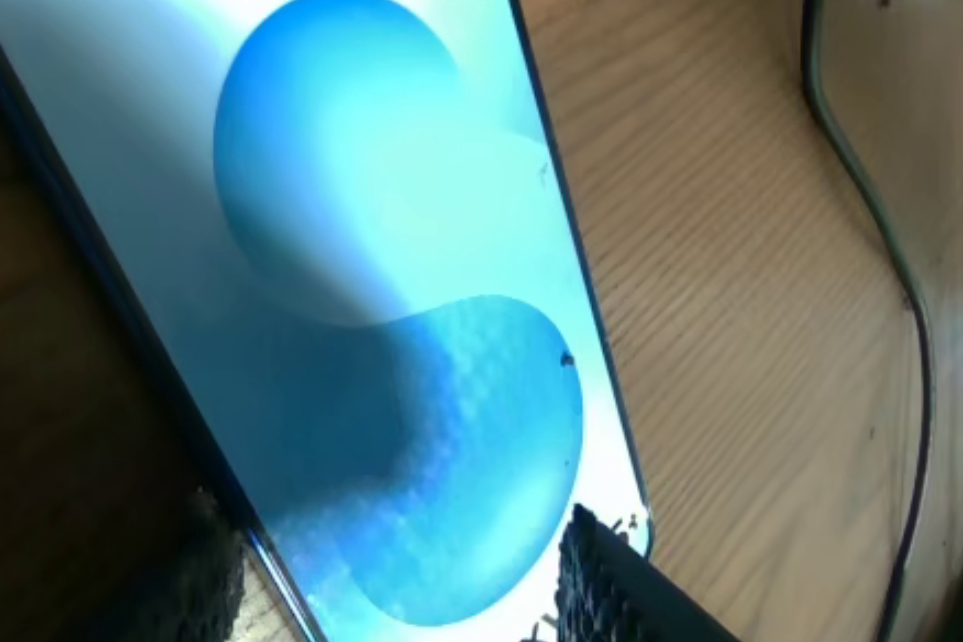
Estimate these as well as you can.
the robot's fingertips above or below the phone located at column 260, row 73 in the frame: below
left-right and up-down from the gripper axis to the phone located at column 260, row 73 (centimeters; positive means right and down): (-1.5, -6.0)
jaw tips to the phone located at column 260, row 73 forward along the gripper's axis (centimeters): 1.9
